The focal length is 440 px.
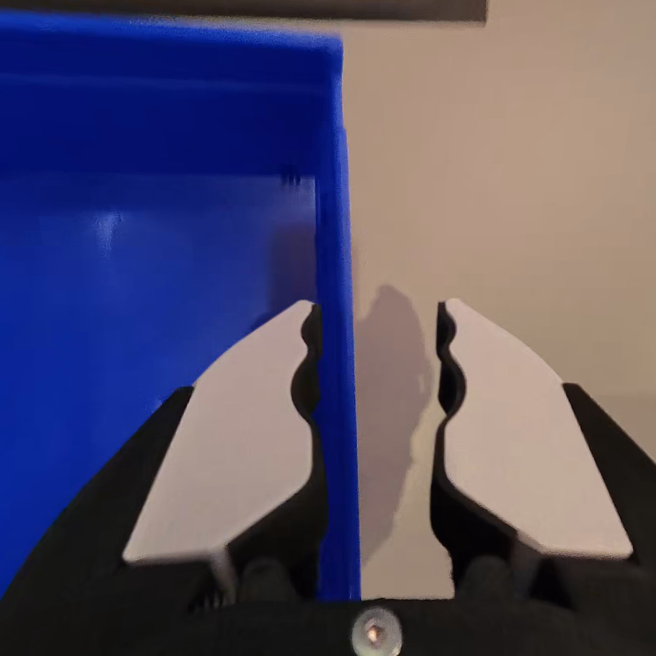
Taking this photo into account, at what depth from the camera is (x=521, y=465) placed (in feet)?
0.235

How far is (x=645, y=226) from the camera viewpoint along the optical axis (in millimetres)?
259

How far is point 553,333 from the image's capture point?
257 millimetres

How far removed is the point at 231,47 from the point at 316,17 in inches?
5.36

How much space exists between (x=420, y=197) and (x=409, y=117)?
51mm

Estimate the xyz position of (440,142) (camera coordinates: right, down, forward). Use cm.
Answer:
(7.3, -11.5, 26.5)

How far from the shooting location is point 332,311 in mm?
183

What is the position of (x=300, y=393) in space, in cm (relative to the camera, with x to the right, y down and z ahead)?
(-0.5, 1.5, 9.9)

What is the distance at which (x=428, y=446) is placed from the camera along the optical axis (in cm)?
25.5

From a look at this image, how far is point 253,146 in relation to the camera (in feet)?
0.764

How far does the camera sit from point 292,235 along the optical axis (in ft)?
0.857

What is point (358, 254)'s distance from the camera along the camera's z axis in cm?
26.3

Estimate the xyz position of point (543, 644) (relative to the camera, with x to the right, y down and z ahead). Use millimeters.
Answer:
(25, 36, 46)

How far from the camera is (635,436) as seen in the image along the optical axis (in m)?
0.251
